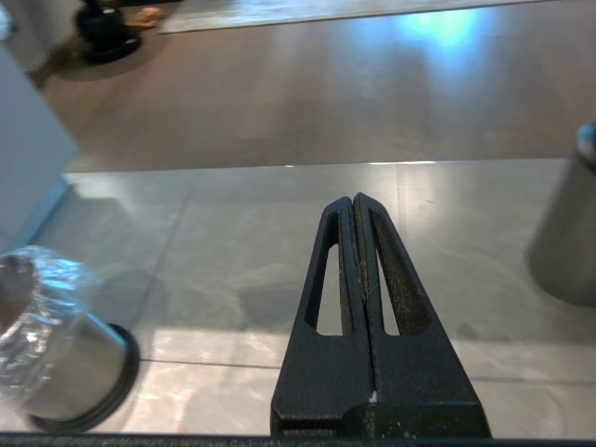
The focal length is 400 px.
Prompt: Who is nearer to the camera, point <539, 132> or point <259, 99>?
a) point <259, 99>
b) point <539, 132>
Response: b

Prompt: Looking at this photo, what's the depth of point <198, 402>?
a) 75cm
b) 44cm
c) 129cm
d) 220cm
Response: a

Prompt: Which one is less deep in the scene, point <251, 330> or point <220, 54>?
a) point <220, 54>
b) point <251, 330>
Response: b

Prompt: Range to point <213, 31>?
a) 189cm
b) 576cm
c) 330cm
d) 108cm
Response: a

